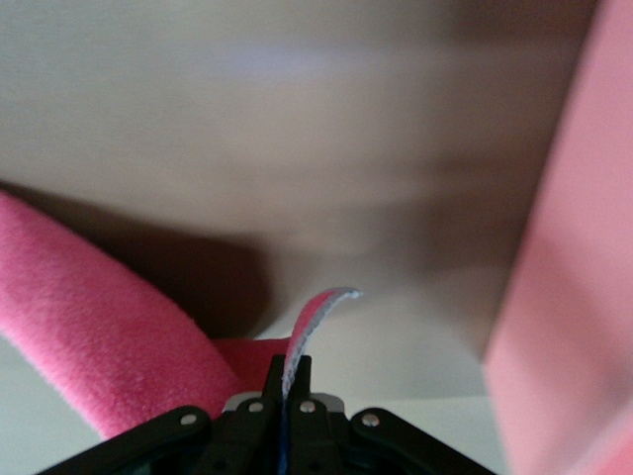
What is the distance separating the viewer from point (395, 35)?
0.481ft

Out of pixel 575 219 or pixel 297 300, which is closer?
pixel 575 219

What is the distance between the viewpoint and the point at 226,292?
23.6 cm

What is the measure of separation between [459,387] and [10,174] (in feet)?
1.08

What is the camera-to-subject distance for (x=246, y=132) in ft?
0.56

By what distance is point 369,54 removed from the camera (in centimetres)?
15.1

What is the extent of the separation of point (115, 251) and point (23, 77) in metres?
0.10

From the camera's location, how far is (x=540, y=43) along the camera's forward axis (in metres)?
0.15

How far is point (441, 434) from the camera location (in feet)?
1.20

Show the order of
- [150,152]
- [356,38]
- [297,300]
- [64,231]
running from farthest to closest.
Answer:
[297,300]
[64,231]
[150,152]
[356,38]

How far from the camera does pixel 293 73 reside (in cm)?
15.5

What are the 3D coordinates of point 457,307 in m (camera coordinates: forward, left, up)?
(0.247, -0.089, -0.044)

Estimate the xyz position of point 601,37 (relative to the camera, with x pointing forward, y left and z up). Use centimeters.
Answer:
(14.2, -10.6, 7.5)

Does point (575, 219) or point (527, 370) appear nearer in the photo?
point (575, 219)

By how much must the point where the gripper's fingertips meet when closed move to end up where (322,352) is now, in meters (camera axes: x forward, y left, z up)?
(0.113, -0.014, -0.022)

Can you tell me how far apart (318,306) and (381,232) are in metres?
0.06

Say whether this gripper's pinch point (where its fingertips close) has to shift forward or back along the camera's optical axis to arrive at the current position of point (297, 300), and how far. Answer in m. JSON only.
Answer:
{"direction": "forward", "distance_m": 0.077}

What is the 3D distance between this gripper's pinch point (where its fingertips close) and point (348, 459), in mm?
59

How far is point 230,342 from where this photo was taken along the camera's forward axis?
0.21 meters

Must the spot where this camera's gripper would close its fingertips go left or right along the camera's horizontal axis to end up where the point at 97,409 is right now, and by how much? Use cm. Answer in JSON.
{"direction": "left", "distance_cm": 7.9}

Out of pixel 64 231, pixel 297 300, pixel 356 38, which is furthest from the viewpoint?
pixel 297 300

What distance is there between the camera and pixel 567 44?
0.15m

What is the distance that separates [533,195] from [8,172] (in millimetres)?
258

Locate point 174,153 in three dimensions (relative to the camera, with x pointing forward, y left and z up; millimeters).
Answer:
(177, 67, 40)

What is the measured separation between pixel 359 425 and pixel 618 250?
0.361 ft

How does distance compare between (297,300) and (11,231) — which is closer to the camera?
(11,231)

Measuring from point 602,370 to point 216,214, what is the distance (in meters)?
0.18
